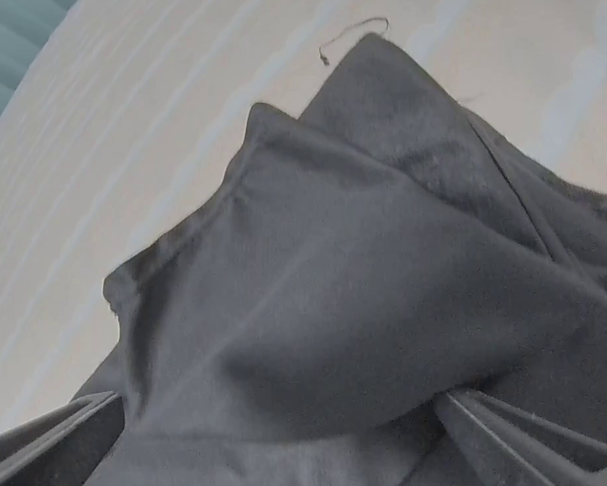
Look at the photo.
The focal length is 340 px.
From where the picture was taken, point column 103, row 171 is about 27cm away.
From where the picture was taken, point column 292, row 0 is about 21cm away.
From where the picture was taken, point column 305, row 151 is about 15cm away.
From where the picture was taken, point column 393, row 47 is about 15cm away.
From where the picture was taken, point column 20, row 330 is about 29cm away.
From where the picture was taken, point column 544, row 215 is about 10cm away.
